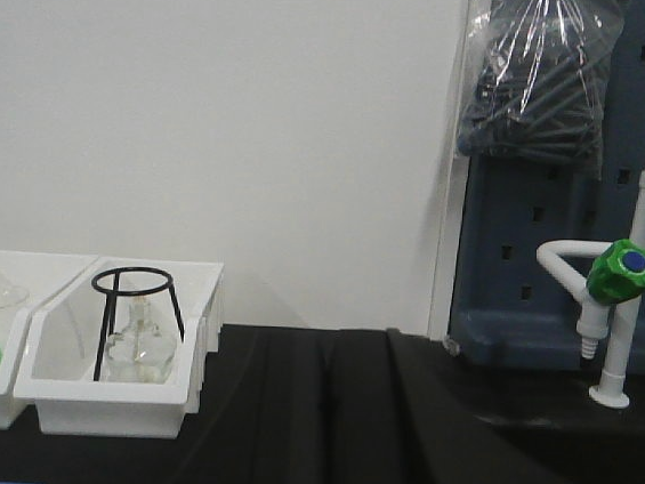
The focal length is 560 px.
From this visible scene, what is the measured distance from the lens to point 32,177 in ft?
2.483

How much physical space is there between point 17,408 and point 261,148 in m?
0.401

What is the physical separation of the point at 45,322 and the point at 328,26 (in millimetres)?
468

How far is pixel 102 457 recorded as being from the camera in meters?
0.524

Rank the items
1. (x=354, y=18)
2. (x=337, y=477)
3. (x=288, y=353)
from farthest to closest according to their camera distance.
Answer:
(x=354, y=18), (x=288, y=353), (x=337, y=477)

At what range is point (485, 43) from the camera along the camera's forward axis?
66.7 cm

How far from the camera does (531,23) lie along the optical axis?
656 mm

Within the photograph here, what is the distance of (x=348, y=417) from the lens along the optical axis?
92 mm

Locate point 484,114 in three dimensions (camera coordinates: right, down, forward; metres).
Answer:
(0.187, -0.147, 0.650)

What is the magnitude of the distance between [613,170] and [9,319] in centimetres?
72.4

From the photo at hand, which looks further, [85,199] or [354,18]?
[85,199]

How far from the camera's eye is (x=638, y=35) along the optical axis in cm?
67.9

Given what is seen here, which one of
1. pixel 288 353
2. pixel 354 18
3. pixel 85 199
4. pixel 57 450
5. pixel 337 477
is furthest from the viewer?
pixel 85 199

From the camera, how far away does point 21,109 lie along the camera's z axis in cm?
73.3

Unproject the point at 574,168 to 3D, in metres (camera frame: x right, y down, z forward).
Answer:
(0.300, -0.088, 0.676)

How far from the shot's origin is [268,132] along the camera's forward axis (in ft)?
2.433

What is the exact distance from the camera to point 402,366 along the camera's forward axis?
0.340 ft

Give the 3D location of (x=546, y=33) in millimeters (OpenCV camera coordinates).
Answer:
(258, -241, 651)

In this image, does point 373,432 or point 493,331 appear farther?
point 493,331

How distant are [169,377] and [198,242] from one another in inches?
8.14

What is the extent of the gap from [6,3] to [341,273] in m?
0.546

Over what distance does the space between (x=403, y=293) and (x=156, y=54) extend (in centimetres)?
45.7
